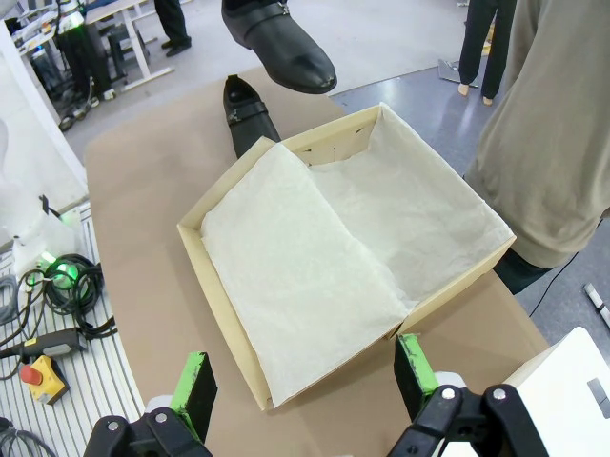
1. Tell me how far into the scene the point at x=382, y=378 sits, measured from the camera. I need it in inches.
17.1
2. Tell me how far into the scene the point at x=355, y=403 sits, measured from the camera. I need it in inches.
16.7
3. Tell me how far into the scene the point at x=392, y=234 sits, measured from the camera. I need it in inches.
19.9
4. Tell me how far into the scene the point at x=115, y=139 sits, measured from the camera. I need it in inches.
32.6
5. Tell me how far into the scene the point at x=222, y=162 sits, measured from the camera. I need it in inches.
27.1
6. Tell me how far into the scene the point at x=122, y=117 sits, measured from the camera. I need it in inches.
84.7
